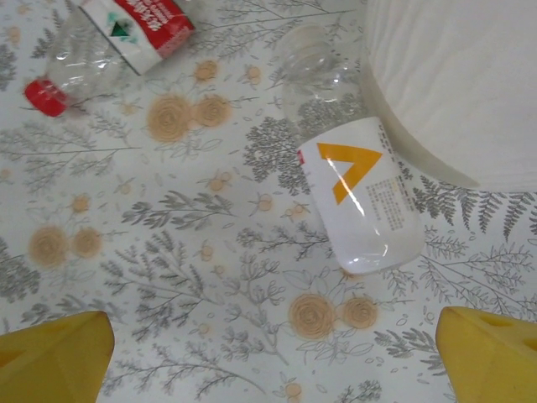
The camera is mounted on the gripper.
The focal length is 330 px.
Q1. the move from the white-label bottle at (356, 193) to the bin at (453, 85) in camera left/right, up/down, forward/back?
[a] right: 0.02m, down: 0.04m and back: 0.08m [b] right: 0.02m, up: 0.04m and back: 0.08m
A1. b

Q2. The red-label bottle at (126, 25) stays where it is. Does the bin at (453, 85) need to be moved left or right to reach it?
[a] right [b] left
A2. b

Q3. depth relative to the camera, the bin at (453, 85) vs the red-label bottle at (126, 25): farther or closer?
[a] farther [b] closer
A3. b

